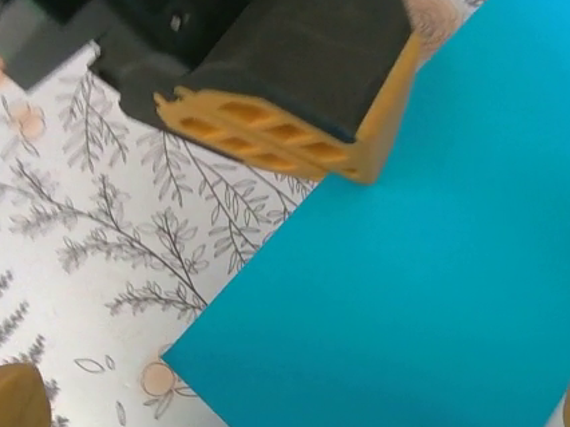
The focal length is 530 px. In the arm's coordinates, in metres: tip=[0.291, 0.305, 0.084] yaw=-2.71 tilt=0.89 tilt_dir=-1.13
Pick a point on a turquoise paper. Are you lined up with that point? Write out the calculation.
Turquoise paper: pixel (431, 299)
Going straight down, the gripper lands at: (309, 410)
Offset right in the picture ≈ 0.039 m
Offset up in the picture ≈ 0.032 m
Picture right, in the arm's axes = (cos(yaw), sin(yaw)) = (cos(-2.71), sin(-2.71)) = (-0.908, -0.418)
Picture up, in the arm's axes = (-sin(yaw), cos(yaw)) = (0.418, -0.908)
Move = offset right × picture right + offset up × picture up = 0.039 × (-0.908, -0.418) + 0.032 × (0.418, -0.908) = (-0.022, -0.045) m
New position = tip + move = (0.291, 0.305) + (-0.022, -0.045) = (0.269, 0.260) m
Length of the move = √((-0.022)² + (-0.045)²) = 0.050 m
Lined up (within 0.02 m)? 0.050 ≥ 0.02, so no
